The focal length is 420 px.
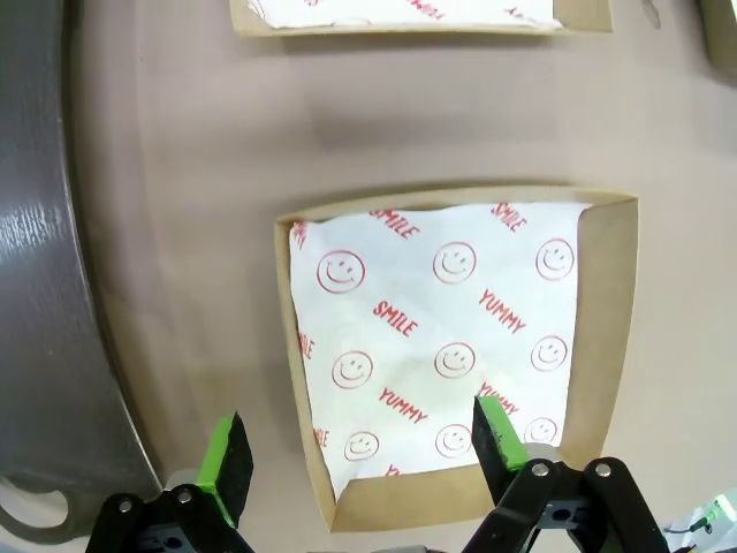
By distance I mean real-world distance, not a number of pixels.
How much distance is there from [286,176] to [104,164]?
81 mm

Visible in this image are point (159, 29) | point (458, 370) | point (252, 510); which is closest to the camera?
point (159, 29)

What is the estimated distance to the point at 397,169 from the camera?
15.5cm

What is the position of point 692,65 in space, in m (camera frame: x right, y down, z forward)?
(0.164, -0.109, 0.142)

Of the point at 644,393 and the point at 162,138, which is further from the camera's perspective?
the point at 644,393

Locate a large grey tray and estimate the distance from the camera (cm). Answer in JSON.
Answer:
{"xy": [46, 288], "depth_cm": 15.5}

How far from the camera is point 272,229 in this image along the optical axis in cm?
15.9

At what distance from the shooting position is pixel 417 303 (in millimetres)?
169

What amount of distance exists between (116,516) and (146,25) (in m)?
0.173

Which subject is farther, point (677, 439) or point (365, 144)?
point (677, 439)

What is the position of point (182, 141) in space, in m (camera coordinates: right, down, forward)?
(-0.073, -0.055, 0.147)

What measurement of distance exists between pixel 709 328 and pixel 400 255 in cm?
19.4

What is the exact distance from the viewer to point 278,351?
0.570 feet

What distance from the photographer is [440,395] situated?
0.602ft

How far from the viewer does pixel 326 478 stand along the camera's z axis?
17.2cm

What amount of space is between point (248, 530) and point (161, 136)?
0.694 feet

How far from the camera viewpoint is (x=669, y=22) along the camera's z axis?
0.136m

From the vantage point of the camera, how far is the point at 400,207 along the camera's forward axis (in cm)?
14.6
